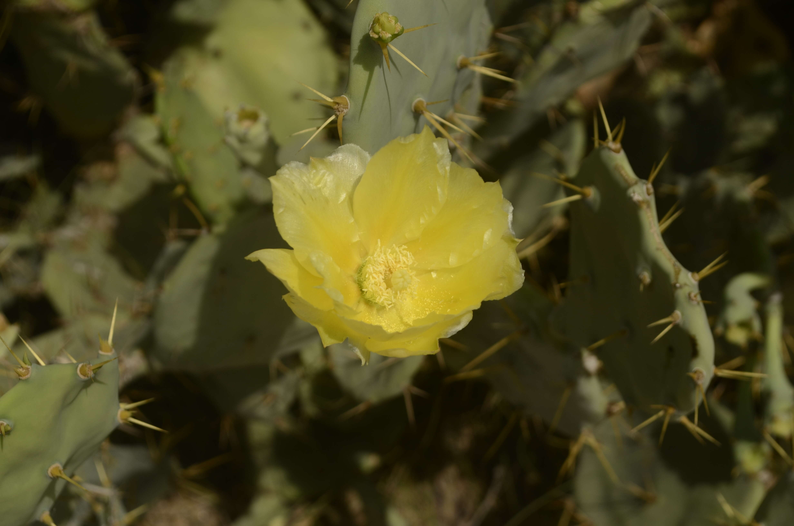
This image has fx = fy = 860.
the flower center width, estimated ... 0.7 inches
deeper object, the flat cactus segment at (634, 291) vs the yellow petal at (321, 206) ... the flat cactus segment
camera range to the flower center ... 10.2 inches
